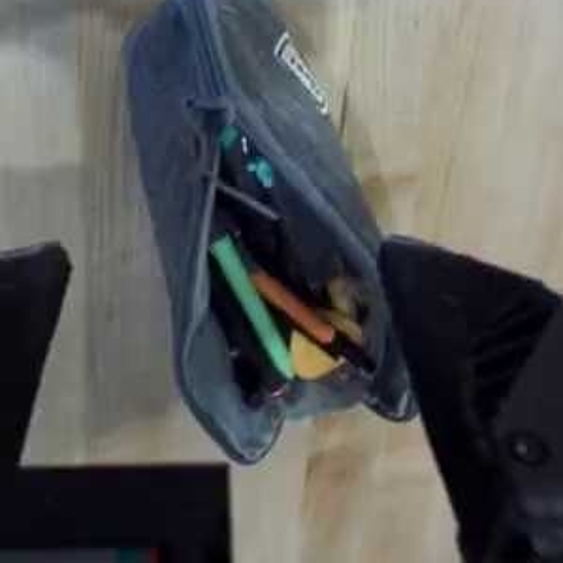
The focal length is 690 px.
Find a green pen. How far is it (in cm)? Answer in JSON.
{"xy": [225, 253], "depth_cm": 31.7}
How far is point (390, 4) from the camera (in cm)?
34.8
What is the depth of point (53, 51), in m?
0.328
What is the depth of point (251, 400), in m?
0.362
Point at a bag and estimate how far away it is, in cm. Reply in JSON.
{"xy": [251, 185], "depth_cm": 28.0}
